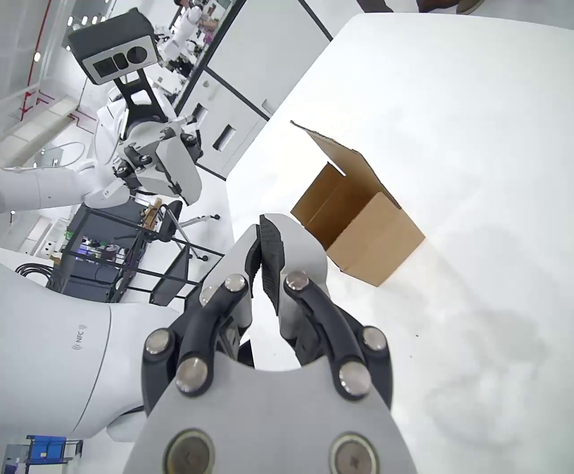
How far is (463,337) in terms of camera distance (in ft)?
0.602

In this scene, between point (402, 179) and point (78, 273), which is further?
point (78, 273)

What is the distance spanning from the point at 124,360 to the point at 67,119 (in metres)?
6.431

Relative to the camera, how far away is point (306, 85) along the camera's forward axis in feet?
1.887

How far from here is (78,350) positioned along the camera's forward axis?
0.975 feet

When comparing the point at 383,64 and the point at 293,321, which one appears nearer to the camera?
the point at 293,321

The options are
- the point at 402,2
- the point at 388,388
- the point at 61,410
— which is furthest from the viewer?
the point at 402,2

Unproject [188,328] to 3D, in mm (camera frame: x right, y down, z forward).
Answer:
(-31, 33, 73)

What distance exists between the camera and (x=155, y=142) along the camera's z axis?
0.713 ft

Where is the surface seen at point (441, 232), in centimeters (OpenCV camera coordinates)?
(17.7, 0.3, 22.8)

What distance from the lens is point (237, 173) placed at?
27.33 inches

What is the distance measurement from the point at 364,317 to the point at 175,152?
0.894 ft

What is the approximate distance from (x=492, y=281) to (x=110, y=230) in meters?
3.594

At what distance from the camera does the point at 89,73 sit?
171 millimetres

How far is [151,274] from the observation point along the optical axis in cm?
137.9

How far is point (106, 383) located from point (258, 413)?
403mm

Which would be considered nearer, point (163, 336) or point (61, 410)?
point (163, 336)

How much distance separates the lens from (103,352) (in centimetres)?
31.9

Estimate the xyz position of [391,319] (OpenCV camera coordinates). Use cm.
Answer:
(12.4, 10.0, 23.4)

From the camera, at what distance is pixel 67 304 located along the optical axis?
337mm

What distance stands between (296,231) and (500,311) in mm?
208

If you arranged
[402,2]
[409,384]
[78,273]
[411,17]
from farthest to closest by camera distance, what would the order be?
[78,273] → [402,2] → [411,17] → [409,384]

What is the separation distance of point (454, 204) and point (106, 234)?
367.3 cm
